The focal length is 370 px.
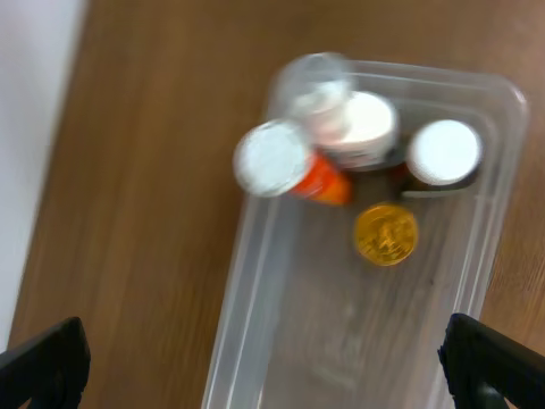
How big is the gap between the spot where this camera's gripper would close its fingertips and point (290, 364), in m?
0.245

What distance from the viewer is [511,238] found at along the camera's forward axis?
10.41 inches

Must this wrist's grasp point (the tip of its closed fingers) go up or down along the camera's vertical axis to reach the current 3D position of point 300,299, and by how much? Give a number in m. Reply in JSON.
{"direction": "down", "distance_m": 0.047}

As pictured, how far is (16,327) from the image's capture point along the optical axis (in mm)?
435

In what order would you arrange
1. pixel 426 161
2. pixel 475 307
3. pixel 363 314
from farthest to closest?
pixel 363 314 > pixel 475 307 > pixel 426 161

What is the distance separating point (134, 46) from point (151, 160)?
0.415ft

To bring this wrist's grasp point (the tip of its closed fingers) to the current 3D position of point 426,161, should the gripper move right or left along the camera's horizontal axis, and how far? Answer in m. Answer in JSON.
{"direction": "right", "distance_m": 0.076}

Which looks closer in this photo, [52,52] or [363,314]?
[363,314]

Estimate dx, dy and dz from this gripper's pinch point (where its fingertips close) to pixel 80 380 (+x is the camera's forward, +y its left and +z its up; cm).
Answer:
(-0.4, 4.6, -1.0)

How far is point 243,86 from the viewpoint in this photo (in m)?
0.340

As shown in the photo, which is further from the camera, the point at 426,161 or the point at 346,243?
the point at 346,243

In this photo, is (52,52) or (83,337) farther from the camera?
(52,52)

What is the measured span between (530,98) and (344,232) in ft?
0.543

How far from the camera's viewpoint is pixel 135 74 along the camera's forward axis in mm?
386

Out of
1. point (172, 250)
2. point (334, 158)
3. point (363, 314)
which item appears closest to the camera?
point (334, 158)

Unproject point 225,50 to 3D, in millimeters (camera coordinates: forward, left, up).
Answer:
(349, 45, 146)

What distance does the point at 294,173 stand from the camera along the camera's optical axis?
0.173m

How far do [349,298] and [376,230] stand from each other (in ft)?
0.272

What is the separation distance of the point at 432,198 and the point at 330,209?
0.079 metres

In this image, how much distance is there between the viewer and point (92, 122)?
0.405 m

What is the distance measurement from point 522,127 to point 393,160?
0.105 metres

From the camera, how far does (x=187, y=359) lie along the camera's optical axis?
0.352 m

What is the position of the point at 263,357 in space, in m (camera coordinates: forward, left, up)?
(0.324, 0.007, -0.135)

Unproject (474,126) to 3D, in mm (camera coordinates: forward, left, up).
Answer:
(275, -150, 58)

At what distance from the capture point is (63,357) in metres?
0.083

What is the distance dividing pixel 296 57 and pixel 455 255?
0.686 ft

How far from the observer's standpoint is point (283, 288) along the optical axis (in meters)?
0.320
